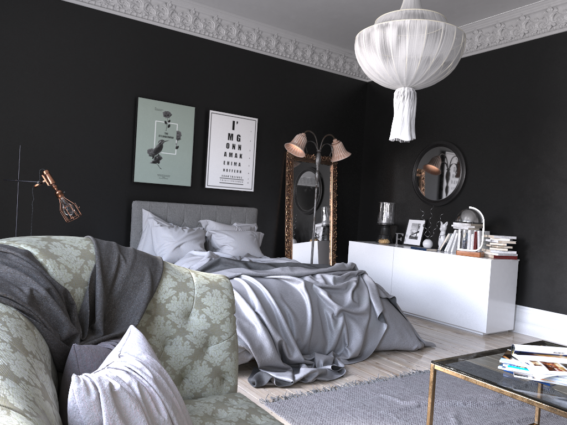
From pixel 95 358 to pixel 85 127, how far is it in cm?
487

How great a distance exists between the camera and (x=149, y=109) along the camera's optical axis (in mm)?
6165

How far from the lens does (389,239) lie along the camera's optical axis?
745 centimetres

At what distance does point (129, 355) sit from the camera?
1447 millimetres

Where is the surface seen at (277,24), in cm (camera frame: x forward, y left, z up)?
(692, 8, 280)

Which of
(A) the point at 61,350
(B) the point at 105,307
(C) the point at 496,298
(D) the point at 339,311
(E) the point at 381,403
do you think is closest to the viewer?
(A) the point at 61,350

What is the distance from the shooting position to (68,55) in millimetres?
5658

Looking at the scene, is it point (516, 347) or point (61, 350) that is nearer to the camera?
point (61, 350)

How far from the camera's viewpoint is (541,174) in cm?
575

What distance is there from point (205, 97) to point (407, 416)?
4.91m

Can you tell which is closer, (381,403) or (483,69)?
(381,403)

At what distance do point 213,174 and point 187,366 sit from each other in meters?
4.70

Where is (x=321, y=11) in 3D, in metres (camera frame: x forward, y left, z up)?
(6.41, -0.50, 2.75)

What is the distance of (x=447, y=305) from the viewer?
5993mm

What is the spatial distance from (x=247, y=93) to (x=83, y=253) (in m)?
5.39

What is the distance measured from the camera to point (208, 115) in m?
6.61

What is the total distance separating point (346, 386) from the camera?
369 centimetres

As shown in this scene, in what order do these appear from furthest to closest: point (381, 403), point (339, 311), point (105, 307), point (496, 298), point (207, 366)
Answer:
point (496, 298)
point (339, 311)
point (381, 403)
point (207, 366)
point (105, 307)

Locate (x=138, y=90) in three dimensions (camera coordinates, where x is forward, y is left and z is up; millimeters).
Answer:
(6126, 1814, 1646)

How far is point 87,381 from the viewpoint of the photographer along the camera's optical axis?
1.15 metres

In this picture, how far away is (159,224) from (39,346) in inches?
180

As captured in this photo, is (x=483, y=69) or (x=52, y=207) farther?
(x=483, y=69)

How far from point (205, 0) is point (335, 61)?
238 centimetres
